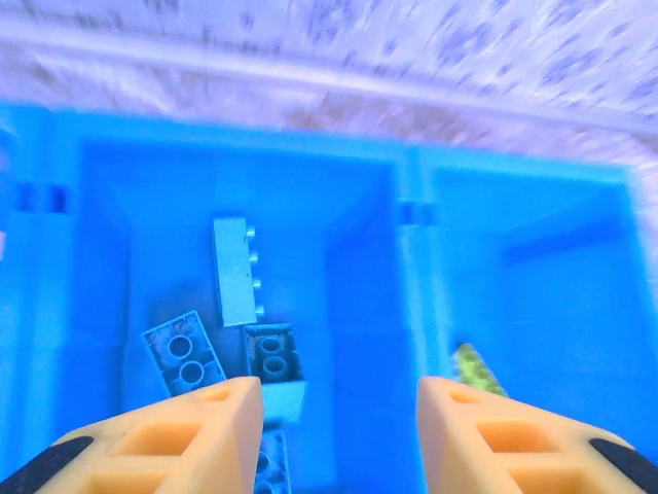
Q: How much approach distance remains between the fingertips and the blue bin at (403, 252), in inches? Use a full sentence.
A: Projected onto the approach axis, the distance from the fingertips to the blue bin at (403, 252) comes to 3.7 inches.
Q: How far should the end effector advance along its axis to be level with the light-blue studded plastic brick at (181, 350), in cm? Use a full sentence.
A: Along the tool axis, the light-blue studded plastic brick at (181, 350) sits beyond the tool tip by 10.8 centimeters.
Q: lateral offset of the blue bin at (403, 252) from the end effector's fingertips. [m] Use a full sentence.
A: The off-center distance of the blue bin at (403, 252) from the gripper centerline is 0.029 meters to the right.
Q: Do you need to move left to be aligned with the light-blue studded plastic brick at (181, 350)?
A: yes
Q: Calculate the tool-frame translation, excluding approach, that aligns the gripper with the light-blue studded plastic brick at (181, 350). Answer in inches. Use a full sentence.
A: The alignment correction needed for the light-blue studded plastic brick at (181, 350) in the end effector's frame is 3.5 inches to the left and 3.0 inches down.
